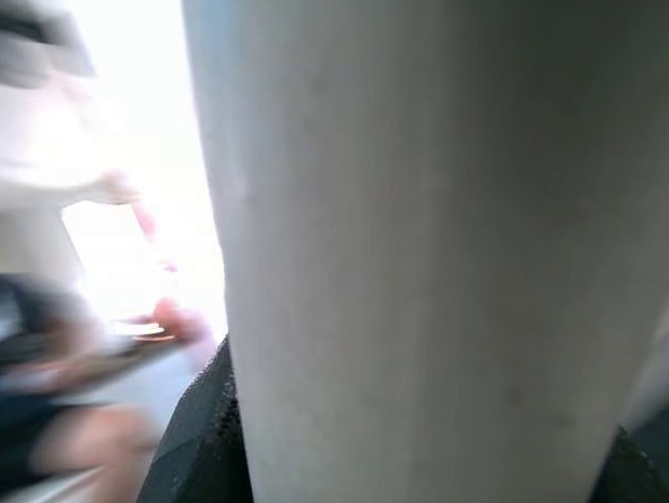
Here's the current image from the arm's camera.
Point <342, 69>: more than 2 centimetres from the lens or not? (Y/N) Y
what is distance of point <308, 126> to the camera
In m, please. About 0.044 metres from the camera.
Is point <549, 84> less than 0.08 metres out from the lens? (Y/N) Y
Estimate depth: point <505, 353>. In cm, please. Roughly 5.0 centimetres.
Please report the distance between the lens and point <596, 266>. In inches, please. That's 1.9 inches.
